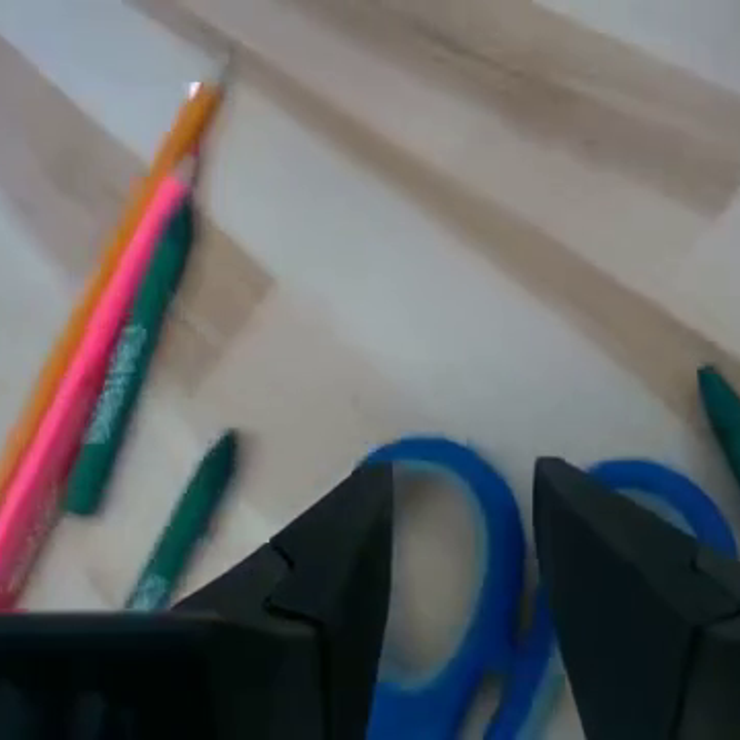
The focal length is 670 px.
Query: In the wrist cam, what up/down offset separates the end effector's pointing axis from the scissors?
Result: 0.041 m down
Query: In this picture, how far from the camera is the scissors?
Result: Approx. 0.119 m
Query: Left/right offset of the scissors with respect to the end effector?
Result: 0.007 m left
